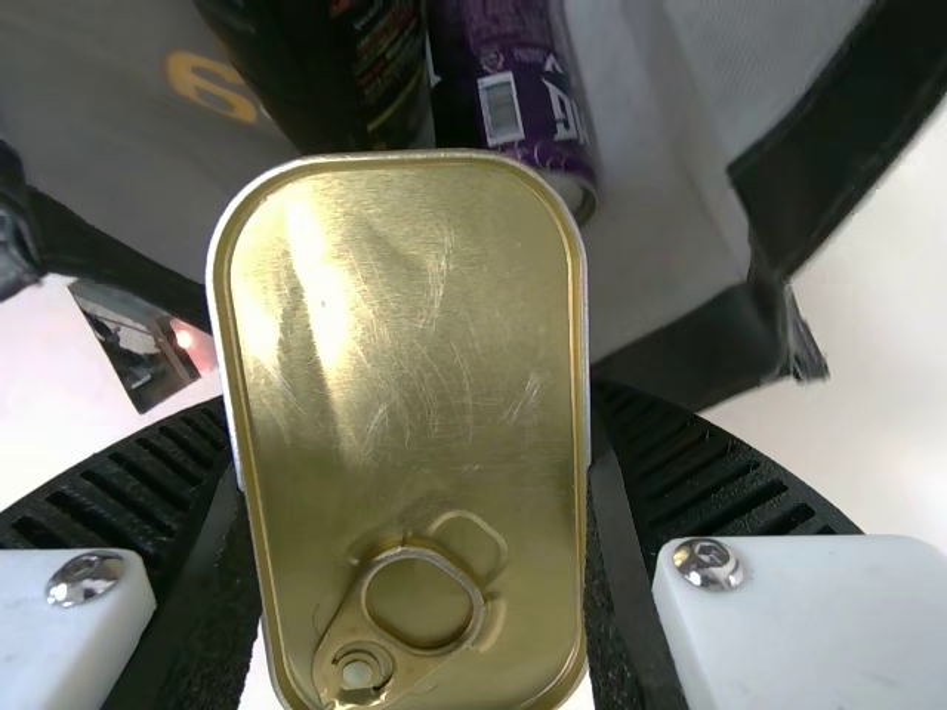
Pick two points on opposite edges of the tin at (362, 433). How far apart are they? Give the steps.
True size ≈ 5.3 cm
Edge pixels: (231, 436), (588, 428)
Size in pixels = √((588 − 231)² + (436 − 428)²) = 357 px
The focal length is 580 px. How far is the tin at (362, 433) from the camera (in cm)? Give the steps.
Distance = focal length × true size ÷ size in pixels = 580 × 5.3 ÷ 357 = 8.6 cm
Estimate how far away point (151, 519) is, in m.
0.08
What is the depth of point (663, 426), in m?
0.10
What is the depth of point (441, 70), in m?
0.22
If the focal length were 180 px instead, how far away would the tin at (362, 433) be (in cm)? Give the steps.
Distance = focal length × true size ÷ size in pixels = 180 × 5.3 ÷ 357 = 2.7 cm
